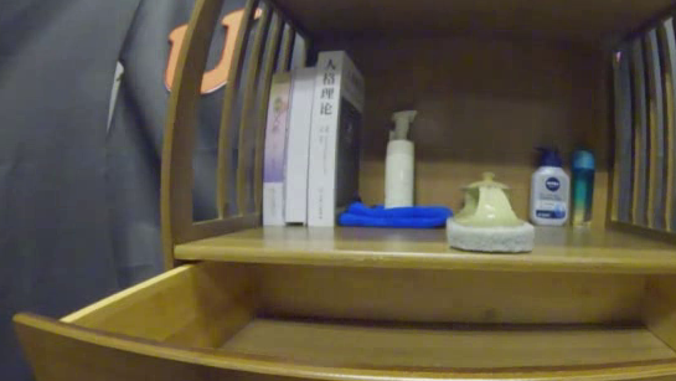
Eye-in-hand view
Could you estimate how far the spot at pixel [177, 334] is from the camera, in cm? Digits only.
32.0
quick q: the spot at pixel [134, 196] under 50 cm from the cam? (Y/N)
N.
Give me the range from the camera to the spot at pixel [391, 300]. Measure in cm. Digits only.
44.4
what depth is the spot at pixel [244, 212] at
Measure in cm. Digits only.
52.0
